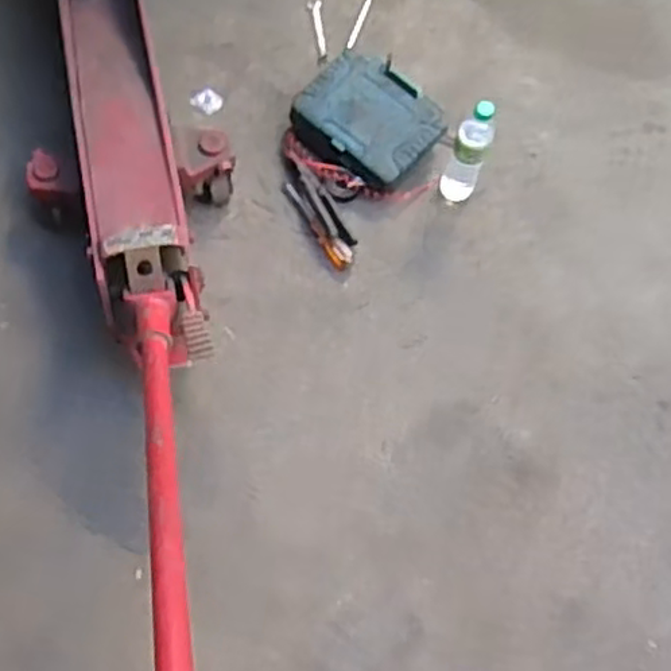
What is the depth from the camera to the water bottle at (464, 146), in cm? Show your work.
Opposite edges: (487, 100), (450, 204)
Physical span parallel to the image plane: about 18.8 cm
Span in pixels = sqrt((487 - 450)^2 + (204 - 100)^2) = 110 px
Focal length: about 840 px
Distance = focal length * physical span / span in pixels = 840 * 18.8 / 110 = 143.6 cm
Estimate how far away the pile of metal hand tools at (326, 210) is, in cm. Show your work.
Opposite edges: (292, 164), (350, 267)
Physical span parallel to the image plane: about 20.6 cm
Span in pixels = sqrt((350 - 292)^2 + (267 - 164)^2) = 118 px
Distance = focal length * physical span / span in pixels = 840 * 20.6 / 118 = 146.6 cm
